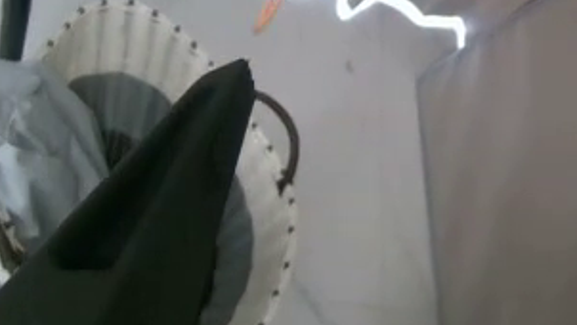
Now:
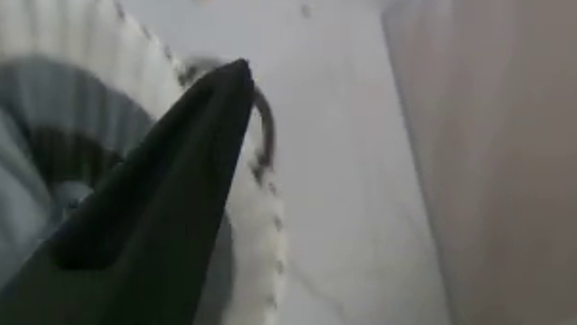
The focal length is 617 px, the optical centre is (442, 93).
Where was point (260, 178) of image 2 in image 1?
[282, 190]
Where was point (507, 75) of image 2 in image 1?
[518, 141]
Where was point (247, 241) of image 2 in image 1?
[263, 244]
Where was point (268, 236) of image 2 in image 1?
[281, 239]
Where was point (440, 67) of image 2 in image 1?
[462, 129]
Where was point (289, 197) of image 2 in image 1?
[311, 227]
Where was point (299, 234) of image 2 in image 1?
[315, 260]
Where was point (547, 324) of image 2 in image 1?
out of view
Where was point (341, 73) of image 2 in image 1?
[373, 124]
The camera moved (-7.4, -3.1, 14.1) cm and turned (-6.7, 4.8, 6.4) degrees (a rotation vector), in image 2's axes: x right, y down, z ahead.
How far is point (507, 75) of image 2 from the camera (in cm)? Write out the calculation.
Match in image 1: (518, 141)
Lens distortion: small
Corrected for the turn = (518, 141) rotated by (6.7, -4.8, -6.4) degrees = (467, 63)
Shift in x = 467 − 507 = -40 px
Pixels from centre = 467 − 442 = 25 px
Depth = (focal length × move right − pixels from centre × move ahead) ÷ shift = (617 × (-7.4) − 25 × 14.1) ÷ (-40) = (-4565.8 − 352.5) ÷ (-40) = -4918.3 ÷ (-40) = 123.0 cm
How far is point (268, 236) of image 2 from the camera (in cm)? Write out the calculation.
Match in image 1: (281, 239)
Lens distortion: small
Corrected for the turn = (281, 239) rotated by (6.7, -4.8, -6.4) degrees = (242, 187)
Shift in y = 187 − 236 = -49 px
Pixels from centre = 187 − 93 = 94 px
Depth = (focal length × move down − pixels from centre × move ahead) ÷ shift = (617 × (-3.1) − 94 × 14.1) ÷ (-49) = (-1912.7 − 1325.4) ÷ (-49) = -3238.1 ÷ (-49) = 66.1 cm
